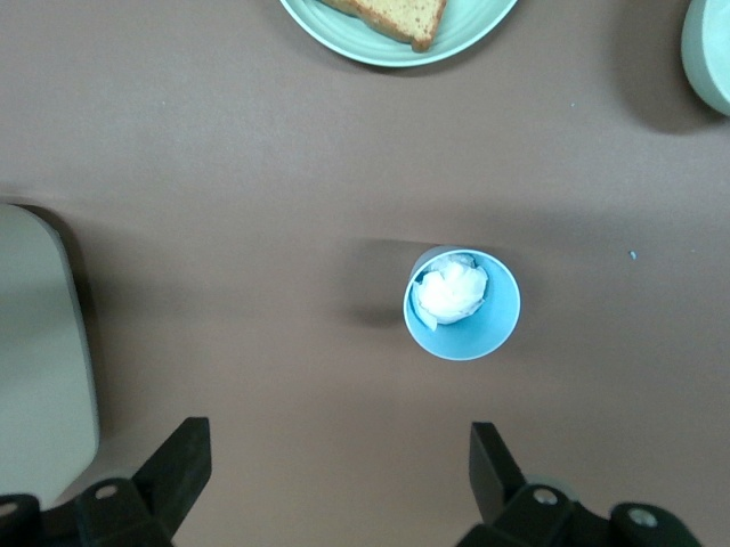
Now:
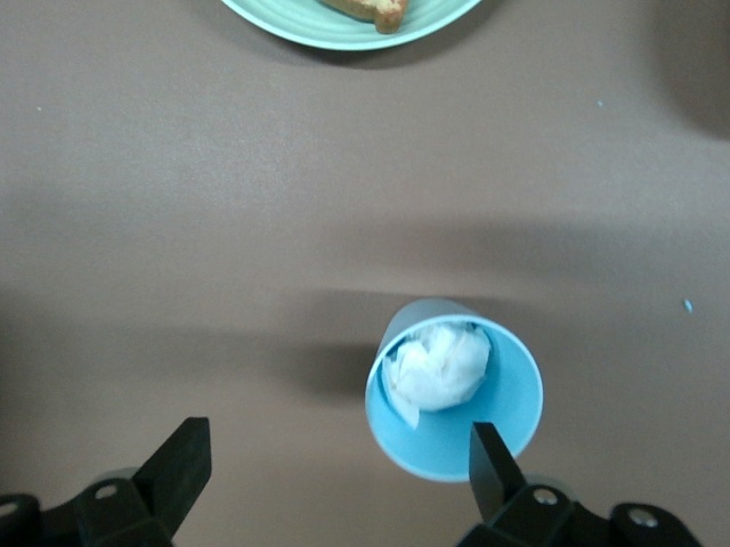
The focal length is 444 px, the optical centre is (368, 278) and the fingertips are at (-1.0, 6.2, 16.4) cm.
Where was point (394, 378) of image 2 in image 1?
[420, 297]
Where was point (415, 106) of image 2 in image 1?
[438, 106]
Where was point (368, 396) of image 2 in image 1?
[404, 307]
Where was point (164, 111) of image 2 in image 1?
[254, 105]
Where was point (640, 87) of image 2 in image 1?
[602, 93]
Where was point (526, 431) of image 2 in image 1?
[505, 333]
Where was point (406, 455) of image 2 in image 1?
[429, 346]
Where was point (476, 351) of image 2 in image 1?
[477, 281]
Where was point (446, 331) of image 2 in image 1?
[457, 265]
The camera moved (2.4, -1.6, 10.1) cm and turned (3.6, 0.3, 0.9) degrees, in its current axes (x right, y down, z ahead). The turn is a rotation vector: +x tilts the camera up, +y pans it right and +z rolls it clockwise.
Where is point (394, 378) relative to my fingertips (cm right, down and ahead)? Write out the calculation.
Match in image 1: (420, 297)
Lens distortion: small
Corrected for the turn = (420, 297) rotated by (-3.6, -0.3, -0.9) degrees = (418, 324)
Disparity in y = 324 - 378 = -54 px
Pixels from centre = 324 - 278 = 46 px
Depth = (focal length * move down - pixels from centre * move ahead) / disparity = (444 * (-1.6) - 46 * 10.1) / (-54) = (-710.4 - 464.6) / (-54) = -1175 / (-54) = 21.8 cm
Right of the camera = (x - centre x) * depth / focal length = (394 - 368) * 21.8 / 444 = 1.3 cm
Down from the camera = (y - centre y) * depth / focal length = (378 - 278) * 21.8 / 444 = 4.9 cm
Offset = (right, down, depth) - fingertips = (1.3, 4.9, 21.8) - (-1.0, 6.2, 16.4) = (2.3, -1.3, 5.4) cm
If I closed now, would that point be between the fingertips? no
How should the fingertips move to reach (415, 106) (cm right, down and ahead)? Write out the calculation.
Match in image 1: (438, 106)
Lens distortion: small
Corrected for the turn = (438, 106) rotated by (-3.6, -0.3, -0.9) degrees = (432, 136)
Disparity in y = 136 - 106 = 30 px
Pixels from centre = 136 - 278 = -142 px
Depth = (focal length * move down - pixels from centre * move ahead) / disparity = (444 * (-1.6) - (-142) * 10.1) / 30 = (-710.4 - (-1434.2)) / 30 = 723.8 / 30 = 24.1 cm
Right of the camera = (x - centre x) * depth / focal length = (415 - 368) * 24.1 / 444 = 2.6 cm
Down from the camera = (y - centre y) * depth / focal length = (106 - 278) * 24.1 / 444 = -9.3 cm
Offset = (right, down, depth) - fingertips = (2.6, -9.3, 24.1) - (-1.0, 6.2, 16.4) = (3.6, -15.5, 7.7) cm
If I closed now, would that point be between the fingertips? no
